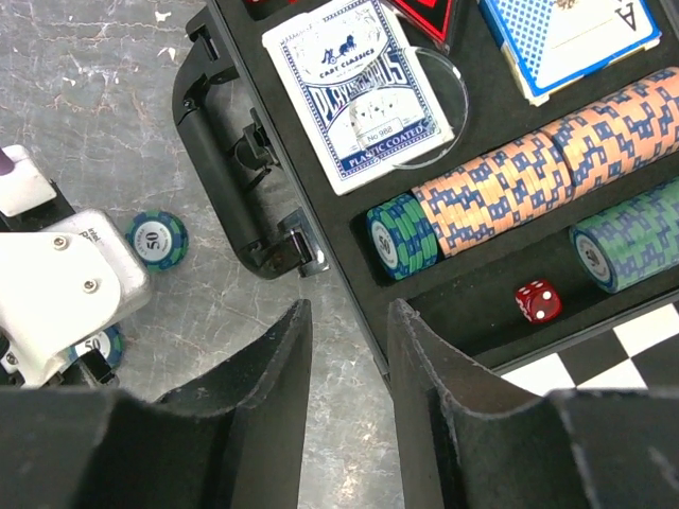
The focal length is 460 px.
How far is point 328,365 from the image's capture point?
0.300 m

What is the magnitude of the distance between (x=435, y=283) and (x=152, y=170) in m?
0.203

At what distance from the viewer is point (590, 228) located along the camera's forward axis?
0.713 ft

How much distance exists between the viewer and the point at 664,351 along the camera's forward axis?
271 millimetres

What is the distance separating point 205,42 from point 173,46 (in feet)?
0.209

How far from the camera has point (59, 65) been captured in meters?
0.316

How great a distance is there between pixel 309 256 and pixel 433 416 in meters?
0.188

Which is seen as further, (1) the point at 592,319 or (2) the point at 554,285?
(2) the point at 554,285

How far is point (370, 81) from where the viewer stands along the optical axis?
227 mm

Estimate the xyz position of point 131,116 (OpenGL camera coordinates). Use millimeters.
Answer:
(-139, 93, -311)

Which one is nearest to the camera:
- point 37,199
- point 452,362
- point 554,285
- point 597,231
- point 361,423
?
point 452,362

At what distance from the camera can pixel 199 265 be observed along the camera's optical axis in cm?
30.9

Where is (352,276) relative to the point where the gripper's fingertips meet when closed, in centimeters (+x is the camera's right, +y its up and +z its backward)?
(0.4, 0.6, -9.1)

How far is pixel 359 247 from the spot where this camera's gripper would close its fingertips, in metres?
0.094

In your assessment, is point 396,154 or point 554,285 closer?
point 396,154

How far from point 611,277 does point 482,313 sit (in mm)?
68

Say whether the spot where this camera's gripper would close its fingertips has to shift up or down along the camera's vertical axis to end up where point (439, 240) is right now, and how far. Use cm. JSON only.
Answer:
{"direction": "up", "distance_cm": 2.4}

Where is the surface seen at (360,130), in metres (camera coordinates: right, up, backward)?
(0.011, 0.061, -0.228)

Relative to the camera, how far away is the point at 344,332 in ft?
0.977

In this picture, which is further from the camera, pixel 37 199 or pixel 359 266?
pixel 359 266

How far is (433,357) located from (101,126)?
30.4 centimetres

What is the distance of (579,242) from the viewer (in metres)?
0.234

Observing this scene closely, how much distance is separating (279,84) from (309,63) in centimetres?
2.0

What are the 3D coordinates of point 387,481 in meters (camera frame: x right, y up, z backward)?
(0.032, -0.149, -0.298)

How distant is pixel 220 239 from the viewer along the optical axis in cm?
30.6

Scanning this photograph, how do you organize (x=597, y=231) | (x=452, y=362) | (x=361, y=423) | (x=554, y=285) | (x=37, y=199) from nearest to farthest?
(x=452, y=362), (x=37, y=199), (x=597, y=231), (x=554, y=285), (x=361, y=423)

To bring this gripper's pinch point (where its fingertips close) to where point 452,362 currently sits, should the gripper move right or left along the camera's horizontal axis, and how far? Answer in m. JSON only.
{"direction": "right", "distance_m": 0.019}
